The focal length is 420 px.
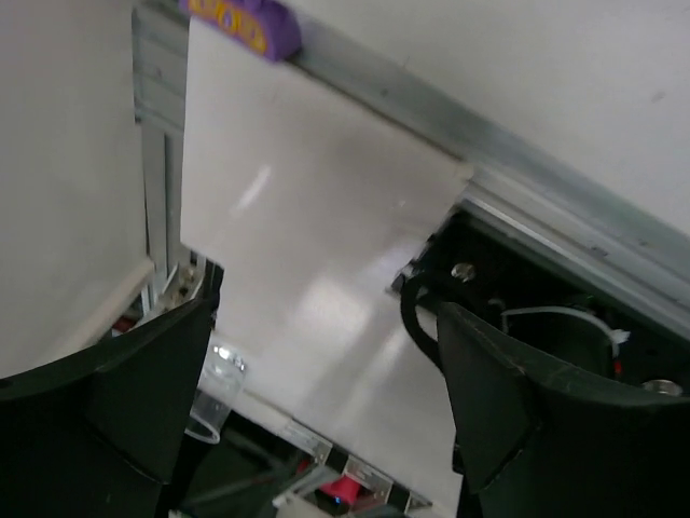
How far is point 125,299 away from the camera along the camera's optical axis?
0.449 meters

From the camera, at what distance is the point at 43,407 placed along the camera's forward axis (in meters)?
0.067

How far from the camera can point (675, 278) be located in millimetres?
232

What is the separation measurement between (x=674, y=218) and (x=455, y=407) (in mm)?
173

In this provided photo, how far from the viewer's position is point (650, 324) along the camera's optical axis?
0.253m

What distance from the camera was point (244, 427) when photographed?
809mm

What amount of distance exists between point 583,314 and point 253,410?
1.767 ft

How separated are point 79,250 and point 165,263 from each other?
0.388ft

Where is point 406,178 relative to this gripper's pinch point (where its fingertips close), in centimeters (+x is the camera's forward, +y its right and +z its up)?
(10.6, 4.8, 6.8)

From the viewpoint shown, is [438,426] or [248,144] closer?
[248,144]

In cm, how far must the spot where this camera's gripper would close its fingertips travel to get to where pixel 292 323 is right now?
28.7

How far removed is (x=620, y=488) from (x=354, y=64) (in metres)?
0.241

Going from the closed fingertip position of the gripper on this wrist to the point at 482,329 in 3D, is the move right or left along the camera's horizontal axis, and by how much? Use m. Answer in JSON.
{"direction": "right", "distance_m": 0.044}

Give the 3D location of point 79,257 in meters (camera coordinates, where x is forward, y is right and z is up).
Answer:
(0.357, -0.219, 0.005)

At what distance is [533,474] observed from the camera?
0.076 meters

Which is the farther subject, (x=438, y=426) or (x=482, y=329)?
(x=438, y=426)

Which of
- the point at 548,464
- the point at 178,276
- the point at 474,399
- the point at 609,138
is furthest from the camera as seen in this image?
the point at 178,276

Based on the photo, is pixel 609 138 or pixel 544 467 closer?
pixel 544 467

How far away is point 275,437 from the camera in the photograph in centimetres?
76.5

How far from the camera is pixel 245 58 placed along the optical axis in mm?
245

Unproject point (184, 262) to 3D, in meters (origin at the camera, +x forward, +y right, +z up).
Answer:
(0.446, -0.160, 0.000)

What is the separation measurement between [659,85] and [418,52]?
0.347 ft

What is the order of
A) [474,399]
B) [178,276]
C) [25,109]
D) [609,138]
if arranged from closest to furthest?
[474,399]
[609,138]
[25,109]
[178,276]

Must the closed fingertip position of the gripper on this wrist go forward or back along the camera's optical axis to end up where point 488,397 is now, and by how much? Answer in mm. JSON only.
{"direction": "back", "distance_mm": 51}

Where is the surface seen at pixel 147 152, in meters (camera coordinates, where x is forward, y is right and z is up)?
(0.350, -0.158, 0.092)

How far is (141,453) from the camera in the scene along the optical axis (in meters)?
0.100

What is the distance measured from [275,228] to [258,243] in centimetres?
3.1
